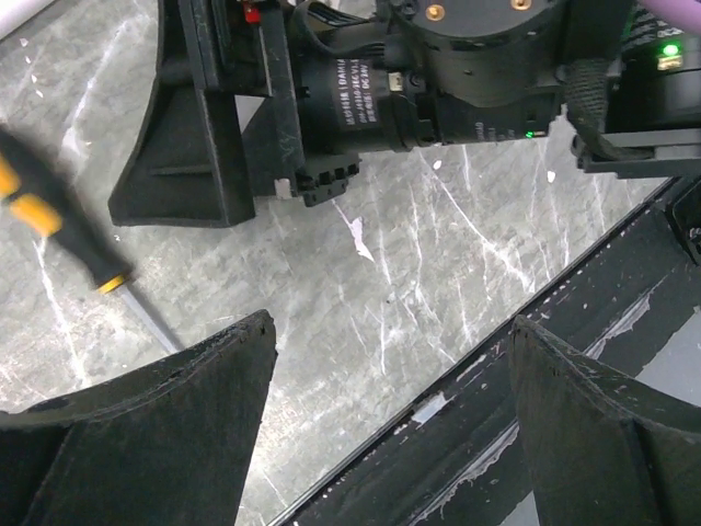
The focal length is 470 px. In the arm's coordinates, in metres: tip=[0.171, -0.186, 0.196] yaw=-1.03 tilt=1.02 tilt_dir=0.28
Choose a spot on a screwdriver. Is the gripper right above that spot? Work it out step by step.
Screwdriver: pixel (16, 178)
Spot straight below the gripper: (295, 310)
Gap right in the image ≈ -0.157 m
Gap up in the image ≈ 0.072 m
Image right, in the arm's axes = (cos(yaw), sin(yaw)) = (cos(-1.03), sin(-1.03)) = (0.515, -0.857)
Image up, in the arm's axes = (-sin(yaw), cos(yaw)) = (0.857, 0.515)
Move = gap right × image right + gap up × image up = -0.157 × (0.515, -0.857) + 0.072 × (0.857, 0.515) = (-0.019, 0.172) m
New position = tip + move = (0.171, -0.186) + (-0.019, 0.172) = (0.152, -0.014) m
Distance to move = √((-0.019)² + 0.172²) = 0.173 m
Lined up (within 0.02 m)? 0.173 ≥ 0.02, so no
